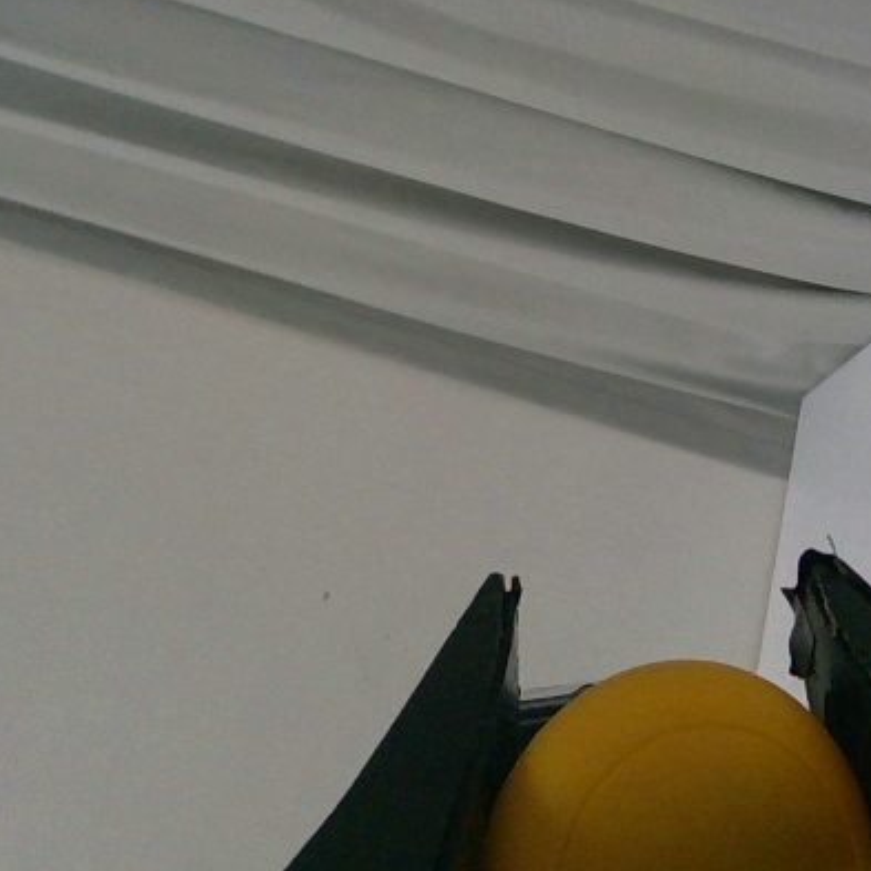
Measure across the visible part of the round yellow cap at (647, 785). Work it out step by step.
Real span ~ 3.2 cm
Opposite edges: (504, 785), (856, 785)
Span in the image = 856 - 504 = 352 px
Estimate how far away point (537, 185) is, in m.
0.637
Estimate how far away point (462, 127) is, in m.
0.588
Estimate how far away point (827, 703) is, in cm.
8.8
